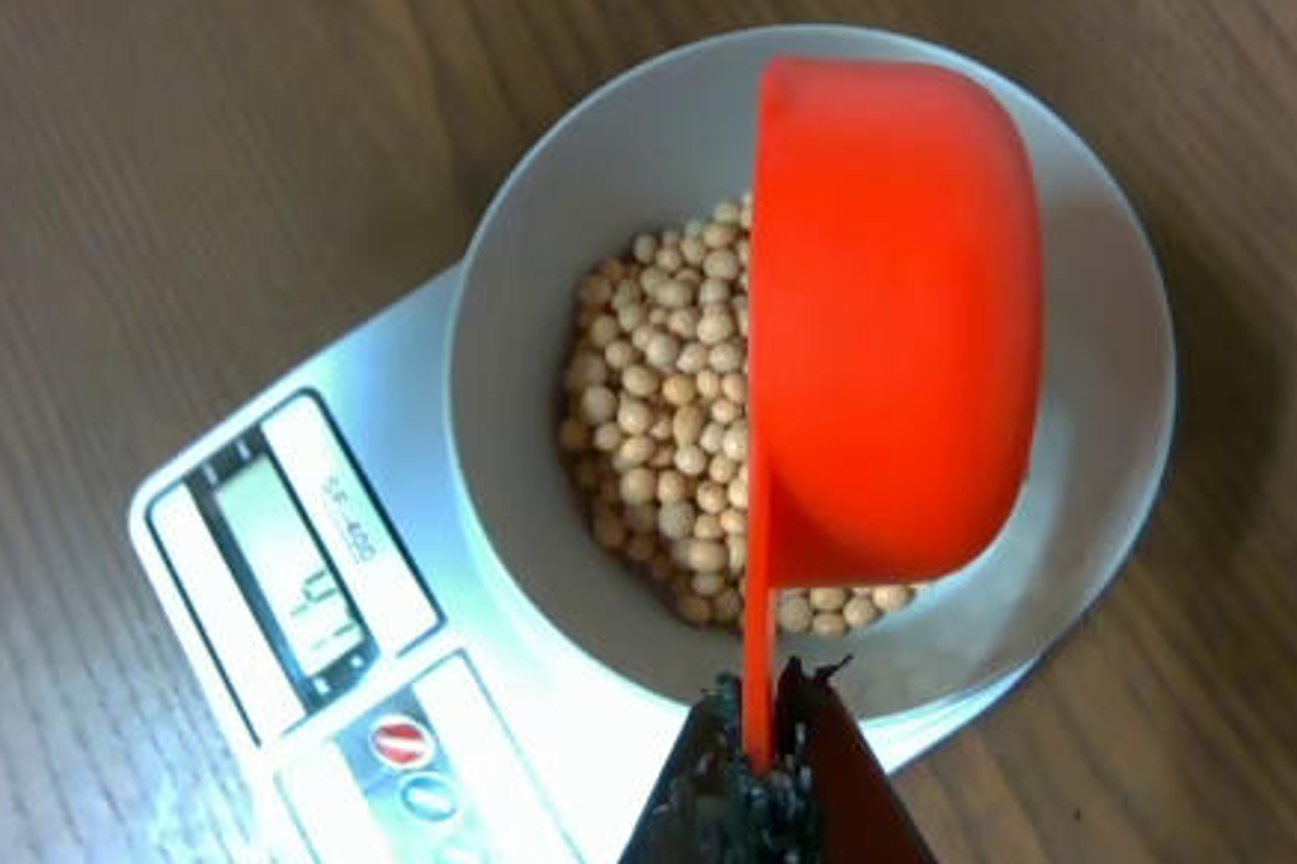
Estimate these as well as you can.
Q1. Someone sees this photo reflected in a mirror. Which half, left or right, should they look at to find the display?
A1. Right.

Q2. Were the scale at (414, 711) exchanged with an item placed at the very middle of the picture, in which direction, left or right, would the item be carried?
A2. Left.

